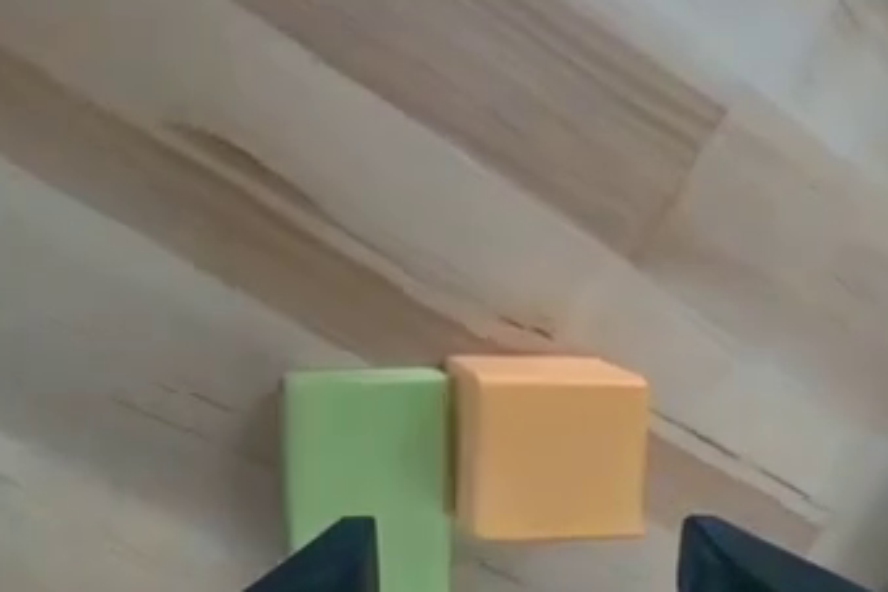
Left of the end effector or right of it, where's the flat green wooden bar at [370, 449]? left
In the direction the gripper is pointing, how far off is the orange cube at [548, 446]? 4.1 cm
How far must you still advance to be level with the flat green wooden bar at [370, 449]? 5.0 cm
